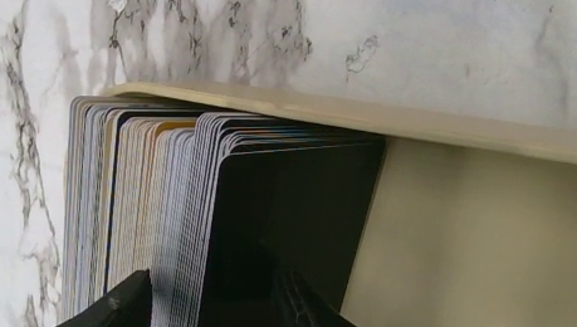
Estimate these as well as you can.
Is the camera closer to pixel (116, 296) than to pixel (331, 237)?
Yes.

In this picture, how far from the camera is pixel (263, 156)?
Approximately 13.0 cm.

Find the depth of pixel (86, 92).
Approximately 23.2 cm.

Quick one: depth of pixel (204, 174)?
Approximately 12.5 cm.

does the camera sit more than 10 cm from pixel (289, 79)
Yes.

